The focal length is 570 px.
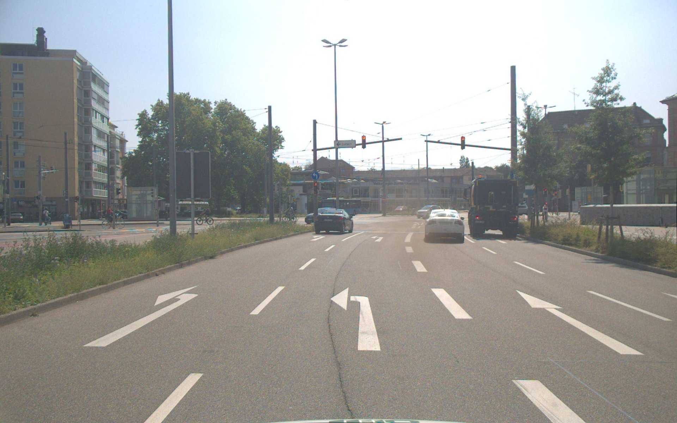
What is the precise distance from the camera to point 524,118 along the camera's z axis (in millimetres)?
31248

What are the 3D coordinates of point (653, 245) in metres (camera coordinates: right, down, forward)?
(8.56, 0.99, 15.76)

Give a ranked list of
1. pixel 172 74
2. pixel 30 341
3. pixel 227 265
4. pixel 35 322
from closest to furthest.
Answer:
pixel 30 341 < pixel 35 322 < pixel 227 265 < pixel 172 74

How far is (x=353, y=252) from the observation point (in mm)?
19419

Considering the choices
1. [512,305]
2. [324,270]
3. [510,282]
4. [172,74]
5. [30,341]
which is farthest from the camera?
[172,74]

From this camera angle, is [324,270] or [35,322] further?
[324,270]

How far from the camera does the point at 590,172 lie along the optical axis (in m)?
20.1

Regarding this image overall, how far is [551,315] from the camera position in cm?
837

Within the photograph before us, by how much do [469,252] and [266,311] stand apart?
12944mm

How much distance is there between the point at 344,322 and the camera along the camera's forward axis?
25.2 feet

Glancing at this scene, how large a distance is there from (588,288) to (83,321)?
9223mm

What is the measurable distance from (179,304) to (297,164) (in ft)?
101

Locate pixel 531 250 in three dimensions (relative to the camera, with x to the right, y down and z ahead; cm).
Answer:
(700, 150, 2126)

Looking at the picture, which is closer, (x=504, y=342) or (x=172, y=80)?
(x=504, y=342)

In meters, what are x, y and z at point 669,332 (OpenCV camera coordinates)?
(4.19, 1.53, 7.33)

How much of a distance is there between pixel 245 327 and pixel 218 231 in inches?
702

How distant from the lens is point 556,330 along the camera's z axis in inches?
287

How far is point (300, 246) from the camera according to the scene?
2187cm

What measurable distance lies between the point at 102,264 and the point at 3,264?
188 cm

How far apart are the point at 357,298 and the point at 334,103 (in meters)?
38.7

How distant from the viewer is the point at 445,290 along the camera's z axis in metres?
10.8

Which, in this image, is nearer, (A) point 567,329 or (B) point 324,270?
(A) point 567,329

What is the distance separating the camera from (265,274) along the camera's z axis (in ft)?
43.0
